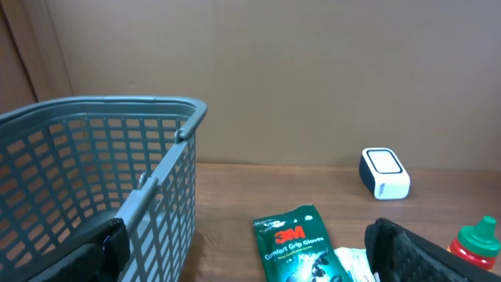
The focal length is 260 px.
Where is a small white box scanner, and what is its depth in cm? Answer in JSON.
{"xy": [385, 177], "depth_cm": 61.6}
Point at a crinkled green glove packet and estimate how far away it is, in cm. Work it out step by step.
Location: (300, 259)
Edge pixels: (262, 261), (329, 242)
Apparent size = √((329 − 262)² + (261 − 242)²) = 70 px
True size ≈ 12.5 cm
Distance from the camera = focal length × true size / apparent size = 260 × 12.5 / 70 = 46.4 cm
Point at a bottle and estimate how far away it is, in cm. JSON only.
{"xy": [473, 246], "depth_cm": 31.8}
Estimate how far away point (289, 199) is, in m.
0.637
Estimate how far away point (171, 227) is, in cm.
34.5
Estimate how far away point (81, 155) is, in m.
0.494
